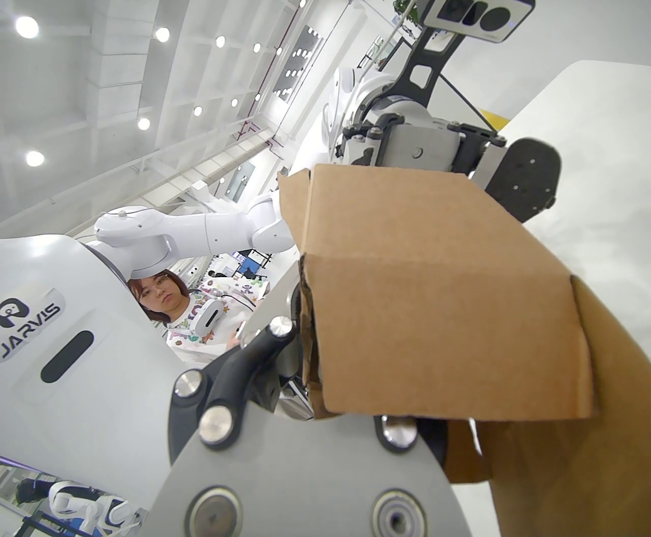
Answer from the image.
Prompt: Camera distance of the carton at pixel [437, 315]?
Response: Approx. 7 cm

Prompt: Could you figure out which of the spot at pixel [63, 295] and the spot at pixel [197, 129] is farther away?
Response: The spot at pixel [197, 129]

Prompt: For this image, determine the depth of the spot at pixel [157, 216].
Response: Approx. 46 cm

Prompt: If I drew a straight line from the spot at pixel [63, 295] to the carton at pixel [437, 315], how long would it be?
Response: Approx. 42 cm

Prompt: So how far away from us is the spot at pixel [430, 123] in this picture?
Response: Approx. 19 cm

Prompt: I want to know how far the spot at pixel [93, 172] is from the spot at pixel [325, 79].
Response: Approx. 499 cm

Prompt: From the camera, how far is the spot at pixel [60, 203]?
Response: Approx. 360 cm

